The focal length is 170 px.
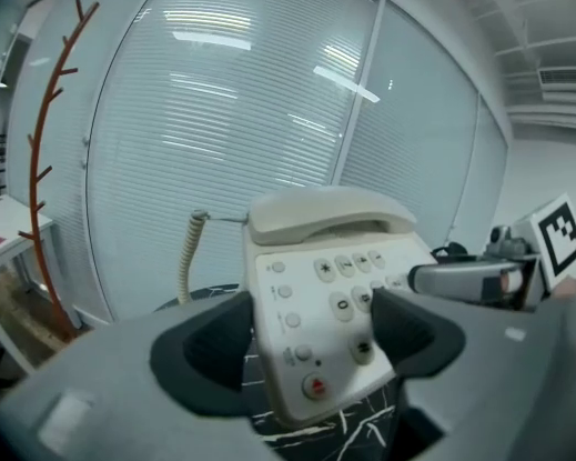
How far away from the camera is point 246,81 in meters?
0.497

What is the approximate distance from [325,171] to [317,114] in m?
0.246

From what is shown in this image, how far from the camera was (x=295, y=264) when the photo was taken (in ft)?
0.341

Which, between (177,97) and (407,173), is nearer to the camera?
(177,97)

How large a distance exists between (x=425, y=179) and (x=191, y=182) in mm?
1253

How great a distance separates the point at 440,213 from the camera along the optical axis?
93.1 cm

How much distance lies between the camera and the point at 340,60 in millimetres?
494

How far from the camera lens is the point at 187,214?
2.188 ft

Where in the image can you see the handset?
(329, 212)

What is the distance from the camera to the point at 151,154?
544 mm

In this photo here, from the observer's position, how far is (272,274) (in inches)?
3.99

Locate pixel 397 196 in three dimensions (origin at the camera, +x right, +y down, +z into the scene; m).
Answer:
(0.612, -0.183, 0.807)

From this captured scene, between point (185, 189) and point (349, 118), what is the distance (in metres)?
0.761

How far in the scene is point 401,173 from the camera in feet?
2.488

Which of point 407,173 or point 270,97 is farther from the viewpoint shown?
point 407,173

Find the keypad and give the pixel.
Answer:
(334, 284)

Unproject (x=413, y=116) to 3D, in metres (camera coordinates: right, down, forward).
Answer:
(0.675, -0.610, 0.638)

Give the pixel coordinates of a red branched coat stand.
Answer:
[33, 181]

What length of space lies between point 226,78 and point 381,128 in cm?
72.2

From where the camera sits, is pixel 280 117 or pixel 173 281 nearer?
pixel 280 117
